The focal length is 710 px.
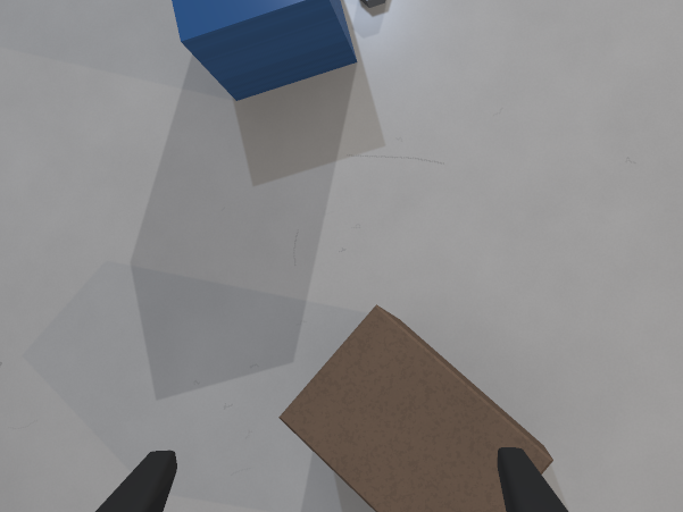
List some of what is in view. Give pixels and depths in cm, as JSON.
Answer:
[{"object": "box", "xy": [409, 430], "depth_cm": 23.1}, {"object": "cube", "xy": [263, 33], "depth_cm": 28.2}]

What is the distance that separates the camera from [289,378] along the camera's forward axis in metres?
0.303

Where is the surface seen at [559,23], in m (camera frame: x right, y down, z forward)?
(0.094, -0.101, 0.304)

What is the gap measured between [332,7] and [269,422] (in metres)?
0.169

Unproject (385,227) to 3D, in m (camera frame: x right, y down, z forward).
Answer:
(0.019, -0.012, 0.305)

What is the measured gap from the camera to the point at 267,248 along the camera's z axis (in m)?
0.315

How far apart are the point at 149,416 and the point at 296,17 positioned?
177mm

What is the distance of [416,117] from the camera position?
0.311 m

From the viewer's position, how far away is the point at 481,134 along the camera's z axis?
0.303 metres

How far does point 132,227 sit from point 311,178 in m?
0.086

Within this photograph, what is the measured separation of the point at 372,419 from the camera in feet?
0.769

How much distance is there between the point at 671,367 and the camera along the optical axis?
27.0cm

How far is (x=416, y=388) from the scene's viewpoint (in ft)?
0.765

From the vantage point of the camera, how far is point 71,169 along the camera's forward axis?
1.127ft
